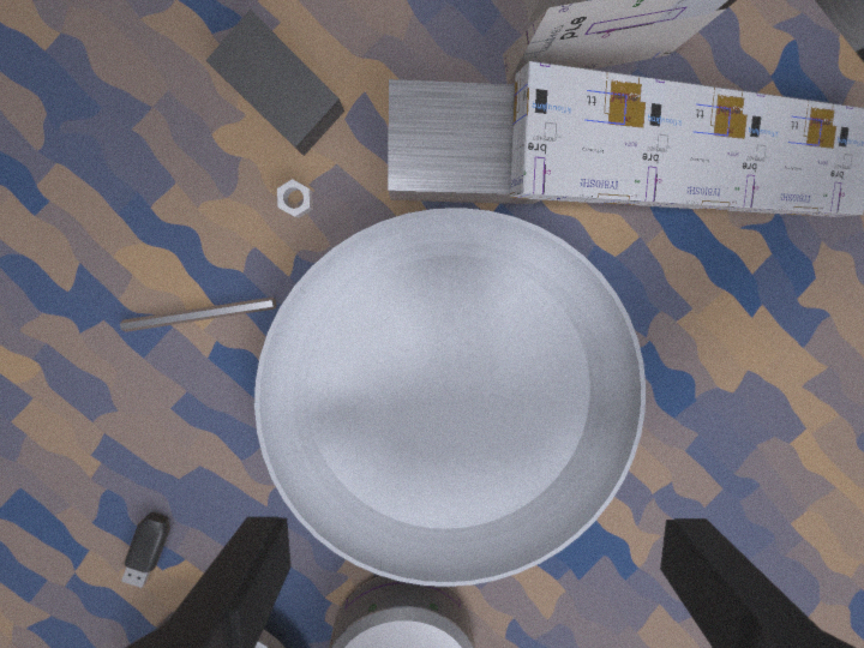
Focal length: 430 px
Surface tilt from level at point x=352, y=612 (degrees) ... 90
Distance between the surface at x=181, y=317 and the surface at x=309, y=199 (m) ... 0.092
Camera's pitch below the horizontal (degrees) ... 81
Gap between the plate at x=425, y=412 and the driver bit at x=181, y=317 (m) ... 0.016
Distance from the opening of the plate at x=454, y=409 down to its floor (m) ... 0.018
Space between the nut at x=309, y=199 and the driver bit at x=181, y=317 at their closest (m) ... 0.044
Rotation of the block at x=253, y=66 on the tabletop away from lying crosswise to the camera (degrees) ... 44
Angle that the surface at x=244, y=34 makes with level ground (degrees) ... 0
